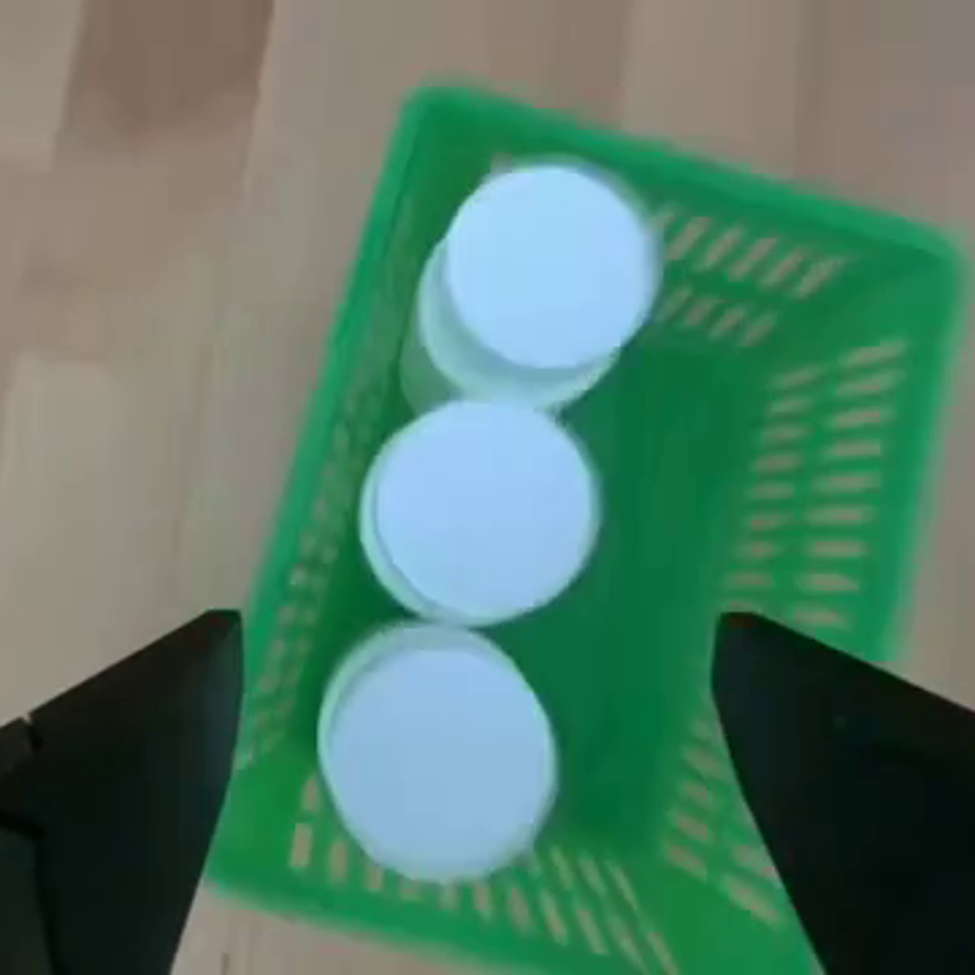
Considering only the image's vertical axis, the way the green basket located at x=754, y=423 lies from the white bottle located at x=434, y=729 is up.
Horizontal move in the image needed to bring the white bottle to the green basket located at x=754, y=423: right.
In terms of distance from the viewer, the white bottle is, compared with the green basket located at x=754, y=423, closer.
